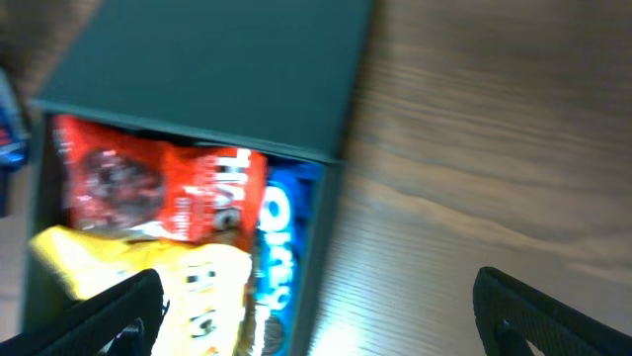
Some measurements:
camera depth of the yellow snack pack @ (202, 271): 0.205 metres
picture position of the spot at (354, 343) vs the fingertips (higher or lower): Lower
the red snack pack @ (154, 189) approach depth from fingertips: 0.131 metres
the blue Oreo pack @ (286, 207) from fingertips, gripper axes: 0.018 metres to the left, 0.037 metres down and 0.116 metres forward
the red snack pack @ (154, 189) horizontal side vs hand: Left
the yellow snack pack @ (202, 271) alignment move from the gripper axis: 0.071 metres to the left and 0.070 metres down
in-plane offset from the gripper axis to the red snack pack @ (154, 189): 0.114 metres to the left and 0.032 metres down
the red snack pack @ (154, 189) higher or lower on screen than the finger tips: Higher
